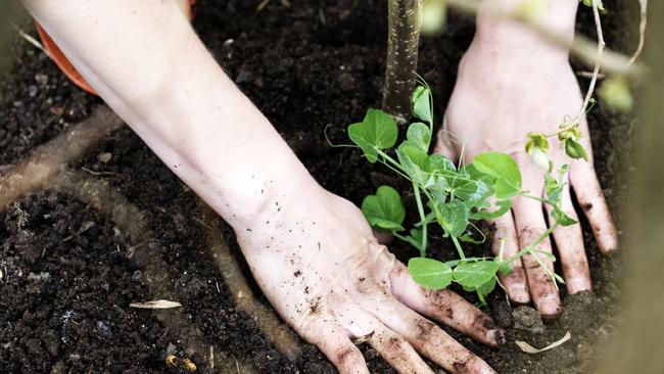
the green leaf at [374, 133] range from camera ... 76.3 cm
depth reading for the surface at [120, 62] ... 66.6 cm
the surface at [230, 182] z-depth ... 72.2 cm
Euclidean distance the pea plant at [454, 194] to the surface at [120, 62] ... 21.1 cm
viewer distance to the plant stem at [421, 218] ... 76.5 cm
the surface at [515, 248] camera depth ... 80.6 cm
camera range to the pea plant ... 72.9 cm
